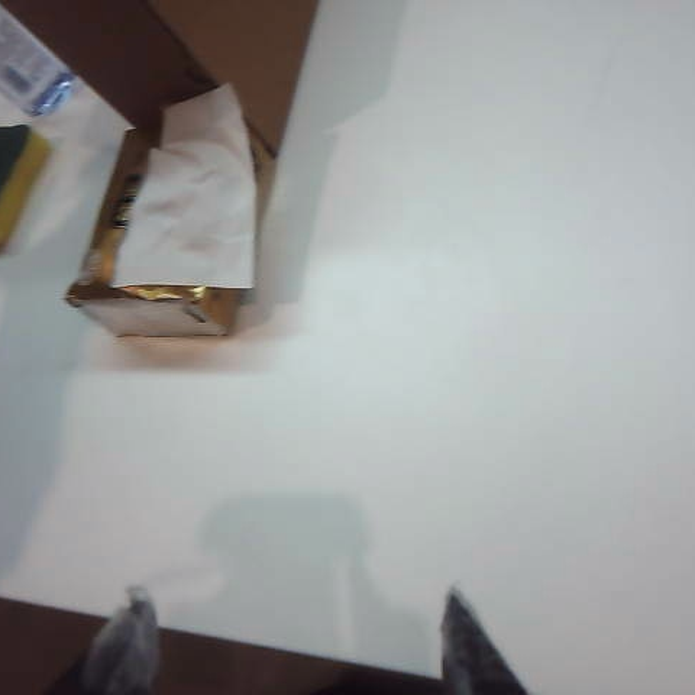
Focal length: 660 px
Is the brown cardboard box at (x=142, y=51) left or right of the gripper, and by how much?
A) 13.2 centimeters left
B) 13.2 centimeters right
A
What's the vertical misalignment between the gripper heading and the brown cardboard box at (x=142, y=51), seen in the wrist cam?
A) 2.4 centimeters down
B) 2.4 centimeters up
B
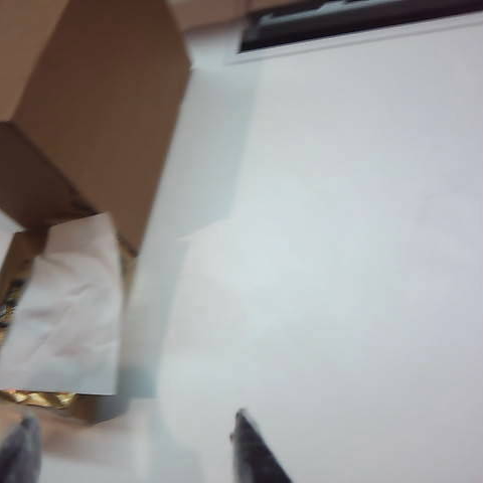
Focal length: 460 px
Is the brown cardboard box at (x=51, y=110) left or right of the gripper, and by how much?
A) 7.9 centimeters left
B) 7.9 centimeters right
A
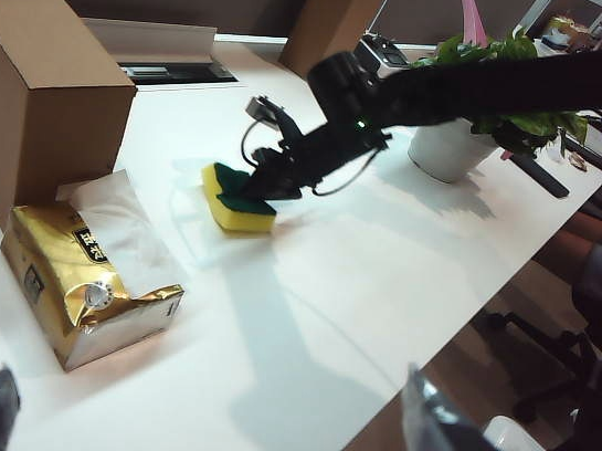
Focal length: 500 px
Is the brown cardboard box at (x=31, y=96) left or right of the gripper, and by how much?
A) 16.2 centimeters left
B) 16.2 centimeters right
A
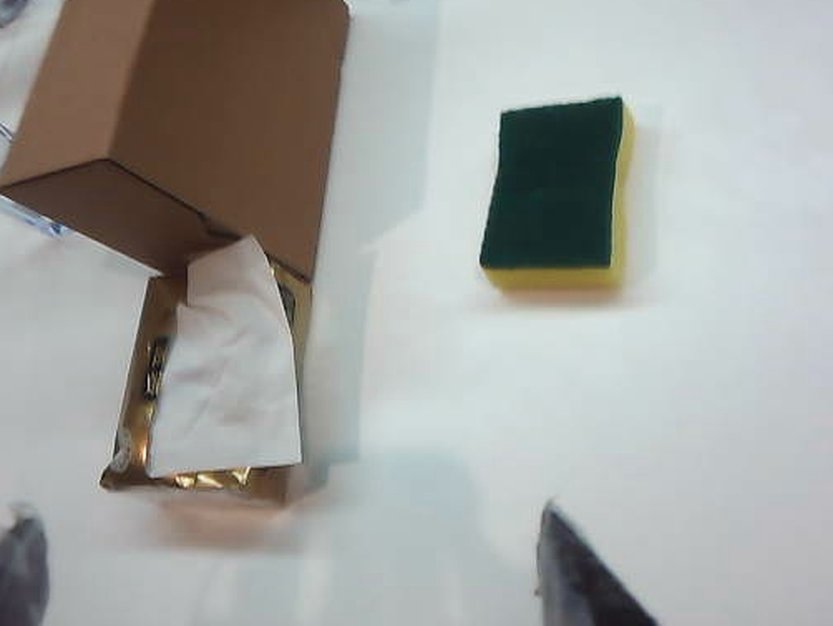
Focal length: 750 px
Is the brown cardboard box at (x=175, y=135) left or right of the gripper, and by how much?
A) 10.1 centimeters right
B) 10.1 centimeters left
B
